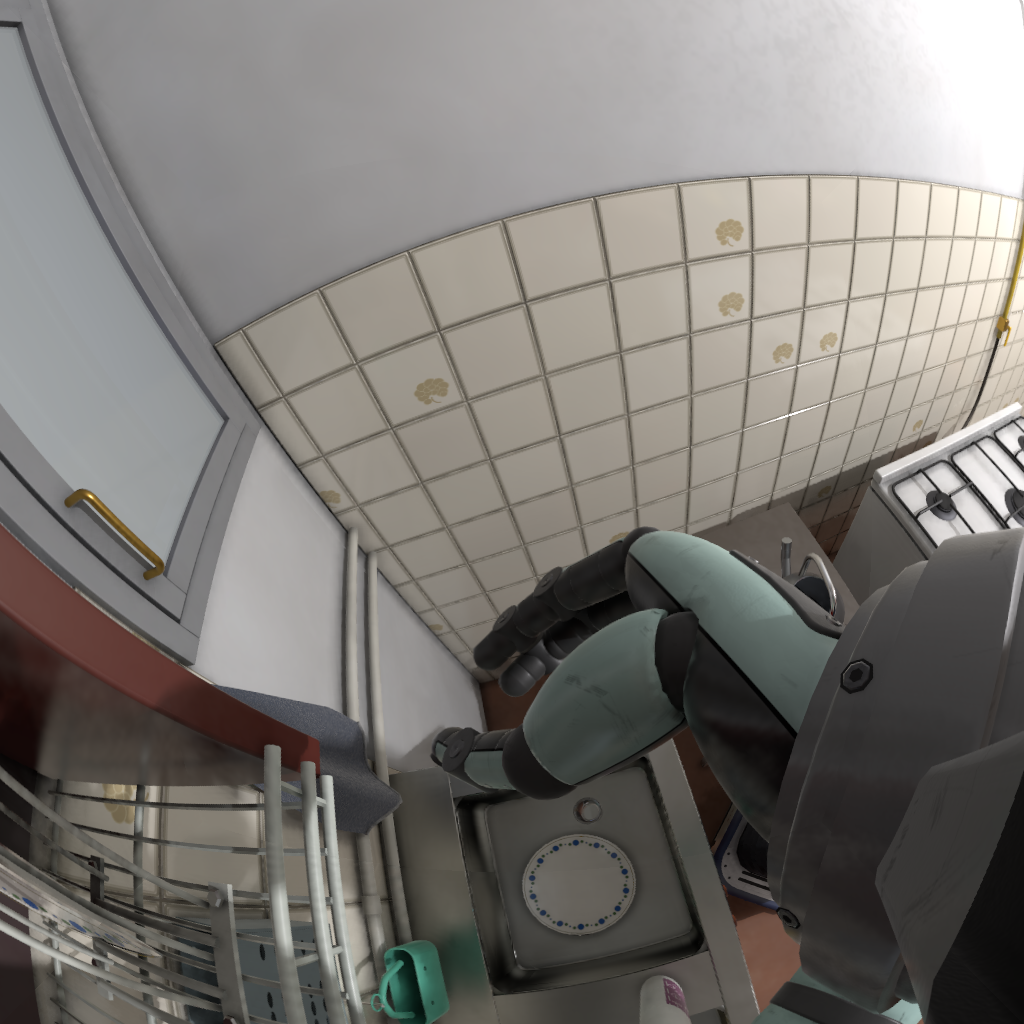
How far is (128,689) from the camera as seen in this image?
3.71 inches

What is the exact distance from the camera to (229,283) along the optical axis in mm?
573

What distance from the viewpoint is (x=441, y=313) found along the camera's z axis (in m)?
0.698

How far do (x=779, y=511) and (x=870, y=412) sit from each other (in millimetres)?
476

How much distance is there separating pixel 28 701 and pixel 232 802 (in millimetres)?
410

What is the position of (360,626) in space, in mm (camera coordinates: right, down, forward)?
(-324, 245, 925)

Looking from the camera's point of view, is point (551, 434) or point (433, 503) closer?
point (551, 434)

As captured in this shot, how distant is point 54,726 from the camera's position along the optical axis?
109 mm

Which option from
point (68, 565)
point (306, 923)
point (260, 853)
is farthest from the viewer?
point (306, 923)

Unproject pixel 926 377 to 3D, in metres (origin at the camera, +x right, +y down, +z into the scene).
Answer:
(1.337, -0.434, 1.005)

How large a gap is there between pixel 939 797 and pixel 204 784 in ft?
0.893

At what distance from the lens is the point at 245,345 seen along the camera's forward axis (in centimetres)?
64.9

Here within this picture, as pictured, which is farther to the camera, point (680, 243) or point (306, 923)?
point (680, 243)

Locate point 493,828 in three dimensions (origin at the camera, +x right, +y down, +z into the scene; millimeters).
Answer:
(-37, 631, 764)

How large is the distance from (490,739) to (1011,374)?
2.496m

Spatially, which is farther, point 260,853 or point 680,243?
point 680,243

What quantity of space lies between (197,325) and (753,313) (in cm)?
104.4

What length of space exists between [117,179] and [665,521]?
4.693 feet

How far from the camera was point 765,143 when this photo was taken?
0.536m

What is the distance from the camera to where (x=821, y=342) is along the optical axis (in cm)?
86.4

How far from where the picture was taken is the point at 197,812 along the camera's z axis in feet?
1.063

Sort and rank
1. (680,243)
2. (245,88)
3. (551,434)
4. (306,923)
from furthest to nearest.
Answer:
(551,434) → (680,243) → (245,88) → (306,923)

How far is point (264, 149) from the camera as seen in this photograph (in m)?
0.442
